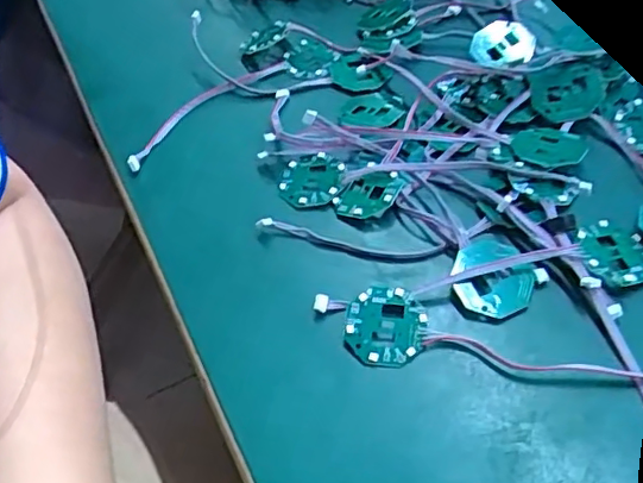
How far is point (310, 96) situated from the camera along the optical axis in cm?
38.4

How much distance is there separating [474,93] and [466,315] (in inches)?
5.26

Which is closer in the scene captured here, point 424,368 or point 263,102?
point 424,368

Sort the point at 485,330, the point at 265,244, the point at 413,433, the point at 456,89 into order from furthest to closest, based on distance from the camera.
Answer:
the point at 456,89 > the point at 265,244 > the point at 485,330 > the point at 413,433

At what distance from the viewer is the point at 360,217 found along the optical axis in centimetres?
32.2

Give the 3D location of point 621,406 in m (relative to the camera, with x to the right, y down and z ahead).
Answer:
(0.115, 0.063, 0.260)

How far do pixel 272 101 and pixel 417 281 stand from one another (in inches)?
5.80

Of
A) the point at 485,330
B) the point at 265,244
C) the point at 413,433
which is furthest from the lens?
the point at 265,244

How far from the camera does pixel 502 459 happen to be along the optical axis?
251 mm

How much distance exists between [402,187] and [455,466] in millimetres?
135

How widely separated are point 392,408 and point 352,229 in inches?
3.59

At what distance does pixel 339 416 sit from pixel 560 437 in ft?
0.28

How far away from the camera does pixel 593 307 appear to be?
282 millimetres

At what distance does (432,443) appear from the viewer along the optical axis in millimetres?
257

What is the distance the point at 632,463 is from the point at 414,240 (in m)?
0.13

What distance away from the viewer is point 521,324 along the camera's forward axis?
0.29 metres

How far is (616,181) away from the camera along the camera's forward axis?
1.059 ft

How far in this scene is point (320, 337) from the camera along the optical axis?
0.29m

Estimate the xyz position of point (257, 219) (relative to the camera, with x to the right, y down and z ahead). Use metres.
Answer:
(-0.031, -0.011, 0.329)

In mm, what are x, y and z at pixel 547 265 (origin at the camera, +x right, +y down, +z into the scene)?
(98, 11, 292)

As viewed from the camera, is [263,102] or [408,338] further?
[263,102]

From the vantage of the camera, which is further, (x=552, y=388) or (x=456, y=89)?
(x=456, y=89)

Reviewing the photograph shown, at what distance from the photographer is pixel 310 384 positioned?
0.28 metres
